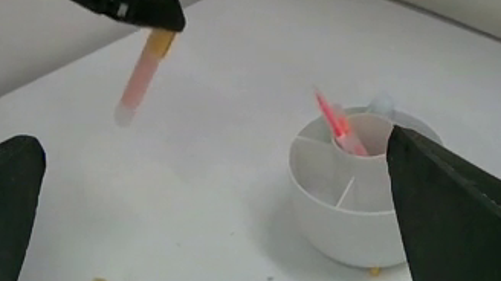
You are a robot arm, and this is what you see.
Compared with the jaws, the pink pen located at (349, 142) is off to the right.
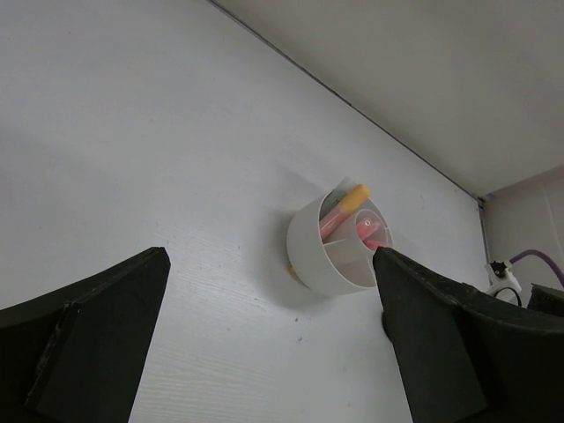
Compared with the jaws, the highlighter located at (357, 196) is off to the right.
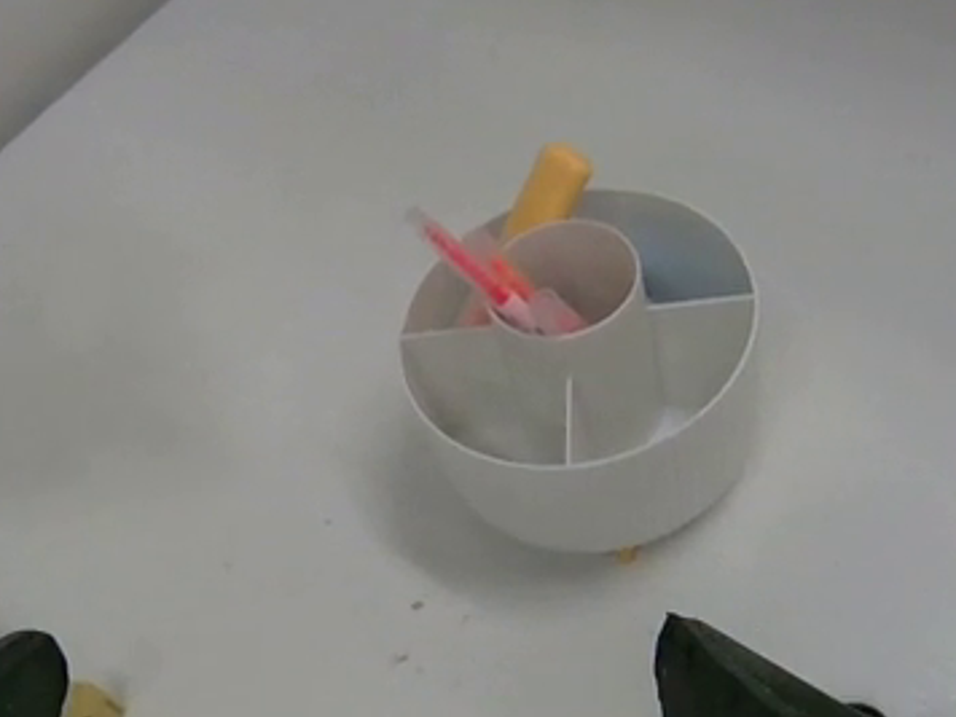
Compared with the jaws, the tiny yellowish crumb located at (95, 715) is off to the left.
